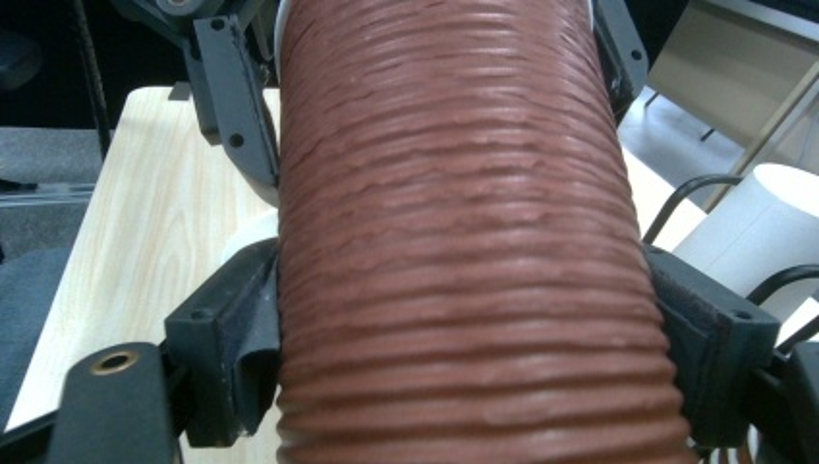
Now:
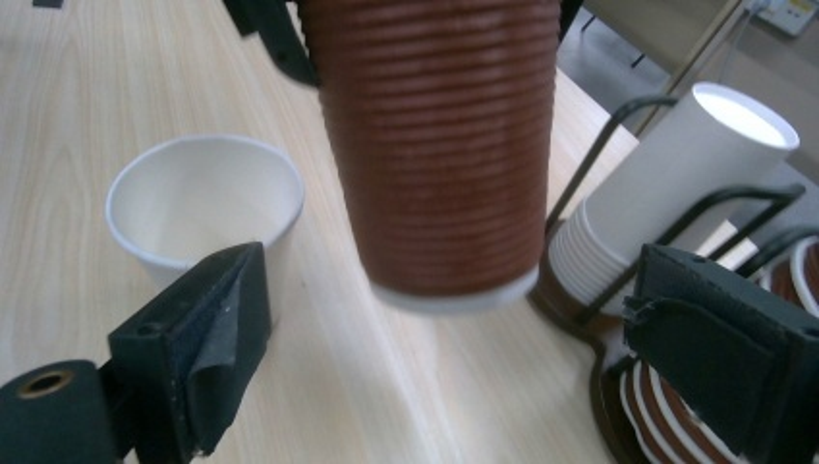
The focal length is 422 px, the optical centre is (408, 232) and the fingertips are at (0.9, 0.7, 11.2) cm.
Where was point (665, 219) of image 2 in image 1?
[741, 292]
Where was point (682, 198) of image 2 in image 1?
[754, 274]
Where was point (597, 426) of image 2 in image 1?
out of view
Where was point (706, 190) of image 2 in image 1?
[778, 268]
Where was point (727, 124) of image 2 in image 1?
[790, 203]
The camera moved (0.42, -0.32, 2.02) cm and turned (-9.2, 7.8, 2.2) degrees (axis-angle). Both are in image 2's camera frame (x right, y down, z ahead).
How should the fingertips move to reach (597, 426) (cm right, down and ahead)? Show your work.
Same point in image 1: out of view, so can't triangulate
Depth by eye ≈ 24.0 cm
Right of the camera ≈ 10.9 cm
Down from the camera ≈ 11.2 cm
From the fingertips = (right, down, depth) − fingertips = (10.9, 11.2, 24.0) − (0.9, 0.7, 11.2) = (10.0, 10.5, 12.8) cm
If I closed now, would that point be between the fingertips? no
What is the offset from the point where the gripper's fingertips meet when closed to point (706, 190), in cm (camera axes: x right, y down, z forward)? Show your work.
Same point in image 1: (778, 268)
Lens distortion: small
With the camera's turn undone = (778, 268) rotated by (9.2, -7.8, -2.2) degrees = (687, 188)
Disparity in x = 687 − 706 = -19 px
Pixels from centre = 687 − 408 = 279 px
Depth = (focal length × move right − pixels from centre × move ahead) ÷ disparity = (422 × 0.42 − 279 × 2.02) ÷ (-19) = (177.24 − 563.58) ÷ (-19) = -386.34 ÷ (-19) = 20.3 cm
Right of the camera ≈ 14.5 cm
Down from the camera ≈ -2.0 cm
From the fingertips = (right, down, depth) − fingertips = (14.5, -2.0, 20.3) − (0.9, 0.7, 11.2) = (13.6, -2.7, 9.1) cm
If I closed now, would that point be between the fingertips? no
